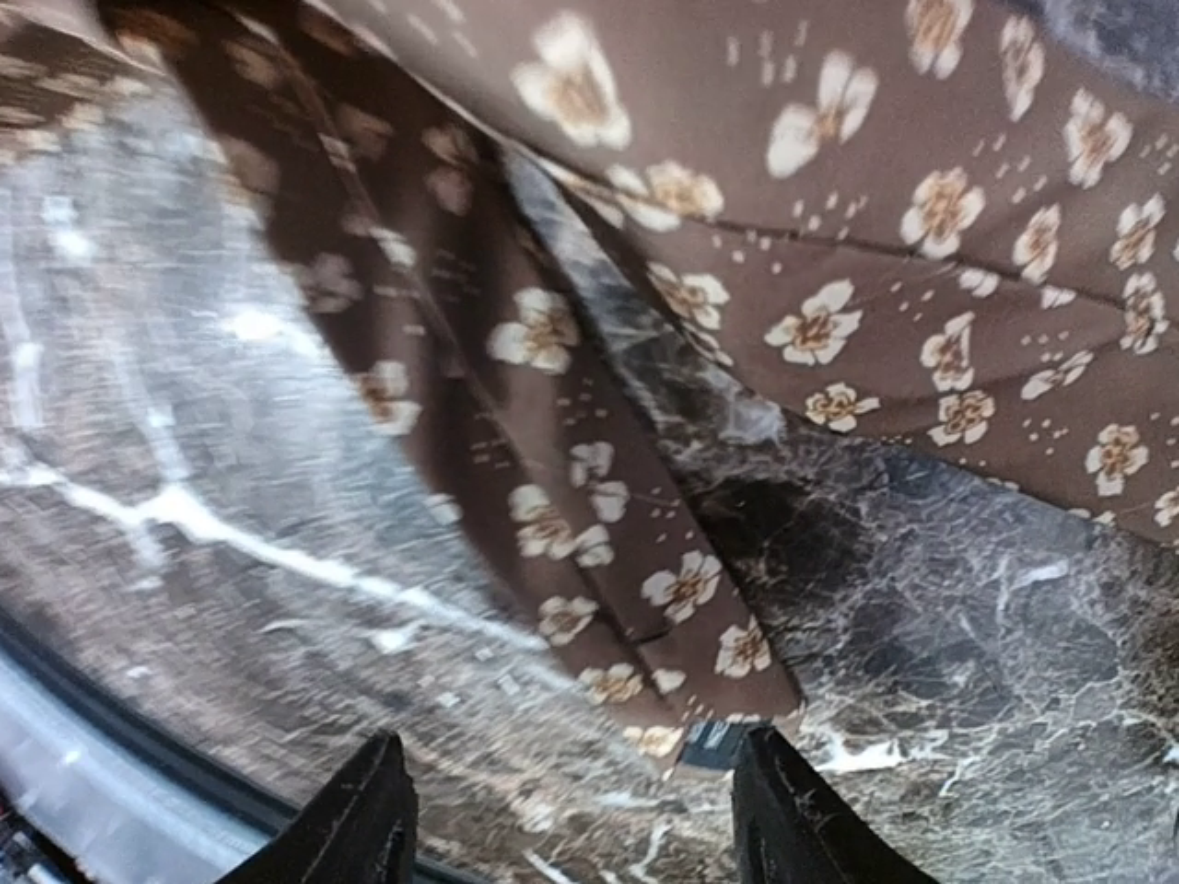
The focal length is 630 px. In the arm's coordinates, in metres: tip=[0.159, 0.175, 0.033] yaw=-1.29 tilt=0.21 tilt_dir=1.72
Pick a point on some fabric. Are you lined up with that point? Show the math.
Fabric: at (894, 210)
Spot straight below the gripper: (591, 701)
Gap right in the picture ~ 0.034 m
Gap up in the picture ~ 0.084 m
Picture right, in the arm's axes = (cos(yaw), sin(yaw)) = (cos(-1.29), sin(-1.29)) = (0.277, -0.961)
Picture up, in the arm's axes = (-sin(yaw), cos(yaw)) = (0.961, 0.277)
Move = gap right * picture right + gap up * picture up = 0.034 * (0.277, -0.961) + 0.084 * (0.961, 0.277) = (0.090, -0.009) m
Goal = tip + move = (0.159, 0.175) + (0.090, -0.009) = (0.249, 0.166) m
Distance to move = sqrt(0.090**2 + (-0.009)**2) = 0.090 m
Lined up (within 0.02 m)? 0.090 >= 0.02, so no
